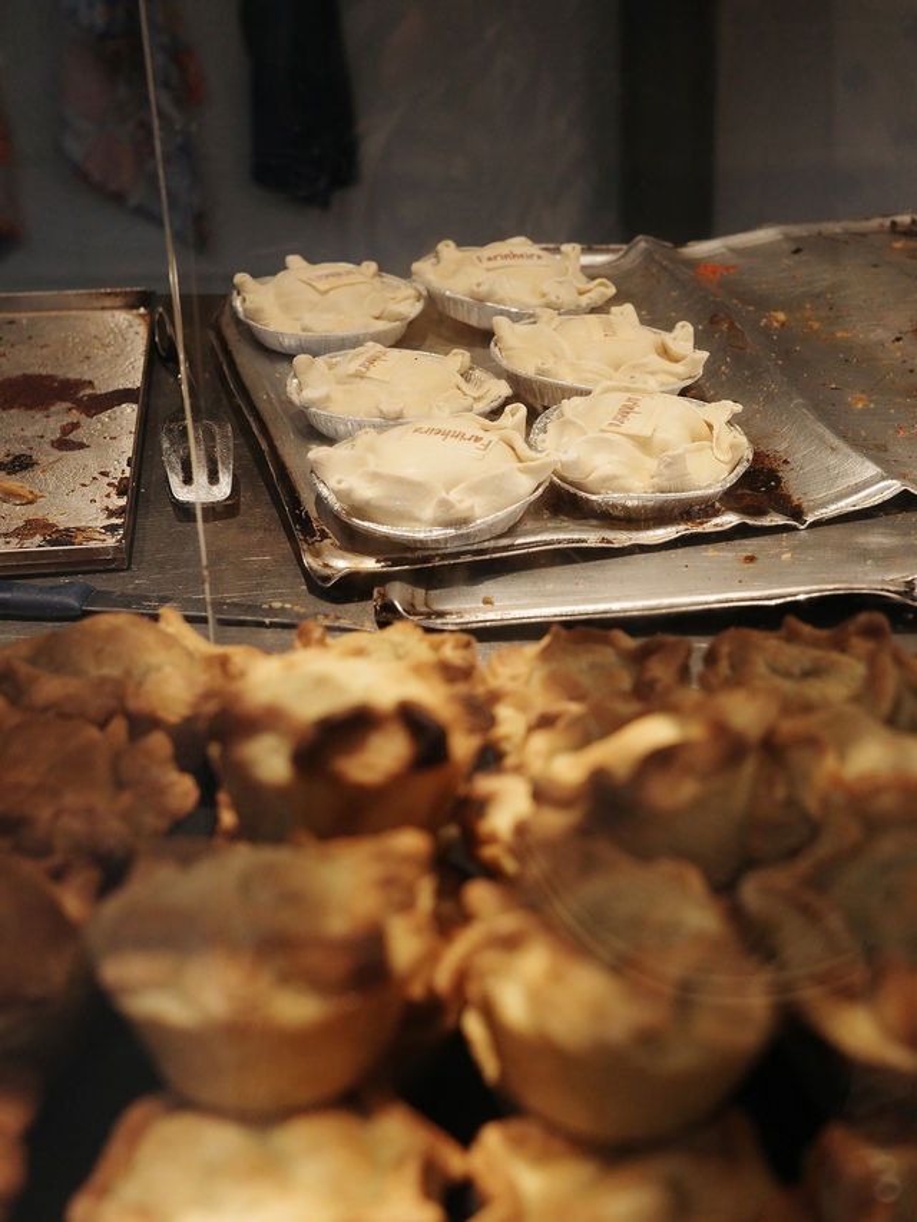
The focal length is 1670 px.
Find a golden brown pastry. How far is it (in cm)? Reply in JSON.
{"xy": [271, 963], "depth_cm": 51.2}
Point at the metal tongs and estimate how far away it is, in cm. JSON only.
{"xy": [205, 437], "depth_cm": 95.2}
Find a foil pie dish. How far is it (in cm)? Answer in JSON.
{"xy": [431, 532], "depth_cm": 85.6}
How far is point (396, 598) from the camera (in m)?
0.820
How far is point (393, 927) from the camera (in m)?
0.521
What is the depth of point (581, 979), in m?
0.513
